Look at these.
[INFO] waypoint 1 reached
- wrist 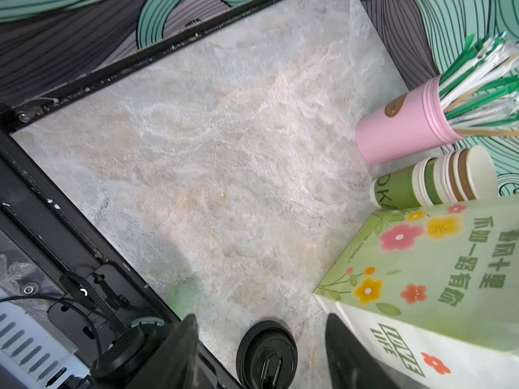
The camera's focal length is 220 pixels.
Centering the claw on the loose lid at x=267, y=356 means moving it 0.7 cm to the right and 23.3 cm down.
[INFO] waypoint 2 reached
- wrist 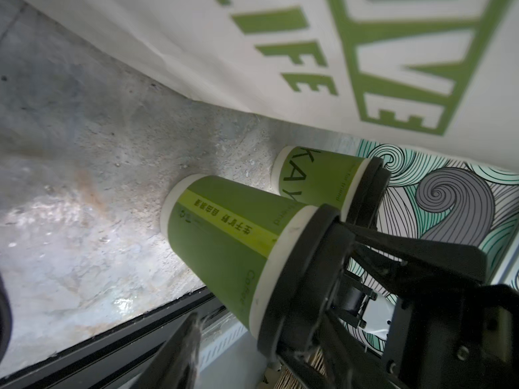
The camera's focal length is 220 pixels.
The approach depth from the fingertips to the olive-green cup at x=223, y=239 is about 4.0 cm.
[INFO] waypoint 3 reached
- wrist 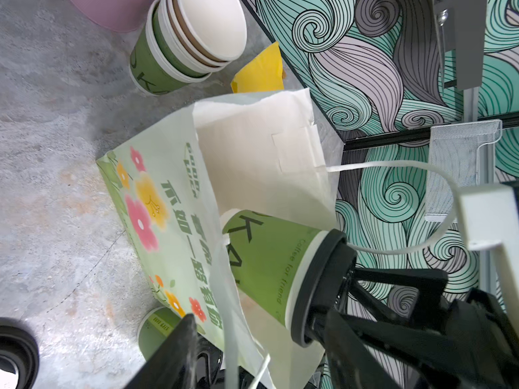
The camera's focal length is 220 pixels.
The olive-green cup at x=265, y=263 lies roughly 8.9 cm from the fingertips.
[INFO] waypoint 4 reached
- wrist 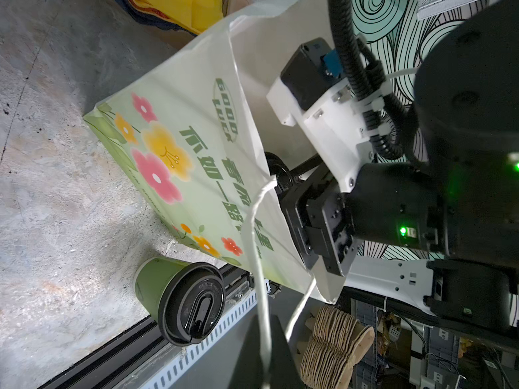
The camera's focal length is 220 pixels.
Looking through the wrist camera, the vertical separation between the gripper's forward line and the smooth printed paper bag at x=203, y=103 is 7.2 cm up.
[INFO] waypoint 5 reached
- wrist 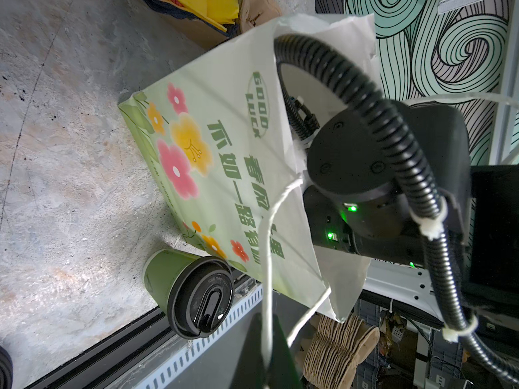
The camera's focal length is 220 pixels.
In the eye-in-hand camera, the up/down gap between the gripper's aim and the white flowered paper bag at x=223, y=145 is 4.6 cm up.
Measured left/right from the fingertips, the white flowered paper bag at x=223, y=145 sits 2.7 cm to the left.
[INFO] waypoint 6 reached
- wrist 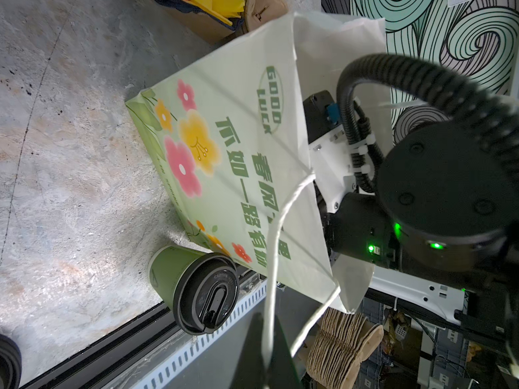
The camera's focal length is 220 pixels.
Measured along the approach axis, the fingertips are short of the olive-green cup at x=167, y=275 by 13.7 cm.
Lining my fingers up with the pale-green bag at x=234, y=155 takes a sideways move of 2.1 cm to the left.
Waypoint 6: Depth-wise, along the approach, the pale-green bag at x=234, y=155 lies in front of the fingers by 10.1 cm.
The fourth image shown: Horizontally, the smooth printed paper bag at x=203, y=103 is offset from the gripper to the left.
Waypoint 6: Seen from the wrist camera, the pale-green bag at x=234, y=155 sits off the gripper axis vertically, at 3.5 cm up.
